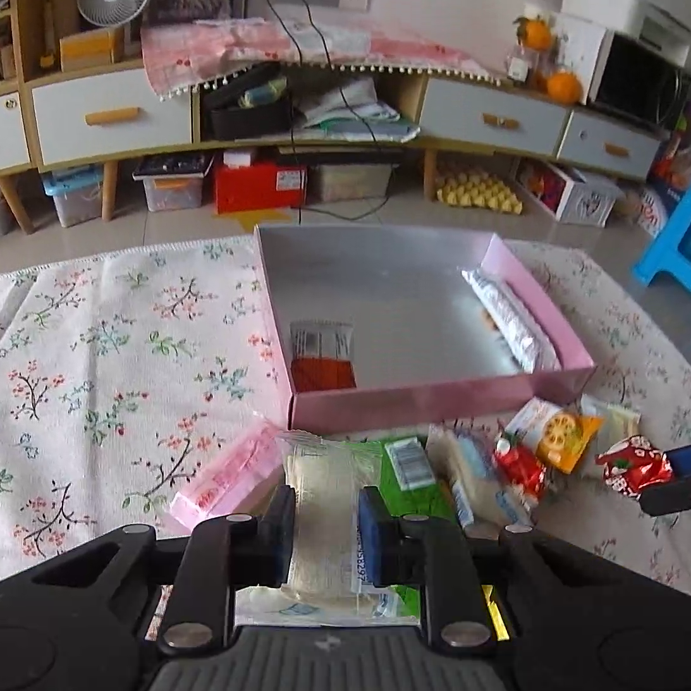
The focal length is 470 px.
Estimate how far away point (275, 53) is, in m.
0.834
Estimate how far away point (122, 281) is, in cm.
39.7
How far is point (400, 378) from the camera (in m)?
0.365
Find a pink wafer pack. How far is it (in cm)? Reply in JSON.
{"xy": [243, 473], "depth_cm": 26.4}
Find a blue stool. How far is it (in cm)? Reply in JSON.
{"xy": [679, 248], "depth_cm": 108.0}
